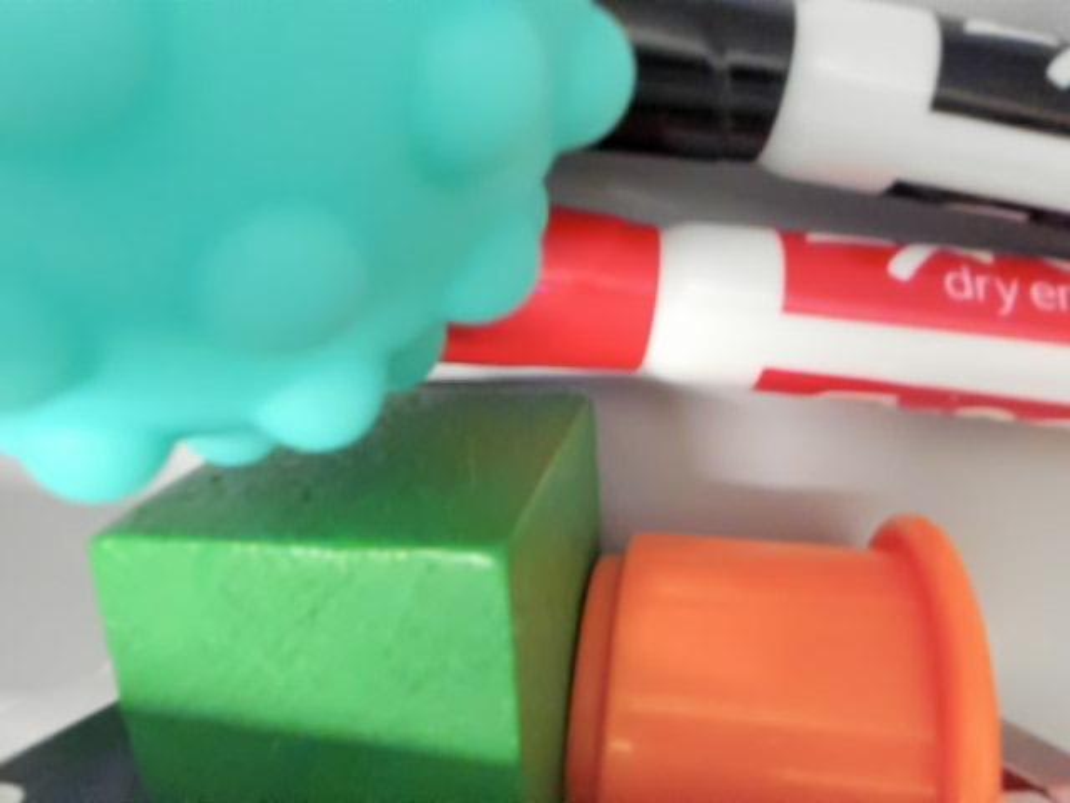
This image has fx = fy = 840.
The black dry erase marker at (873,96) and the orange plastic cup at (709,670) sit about 0.056 m from each other.
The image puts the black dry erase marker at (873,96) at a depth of 0.079 m.
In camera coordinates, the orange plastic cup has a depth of 0.080 m.
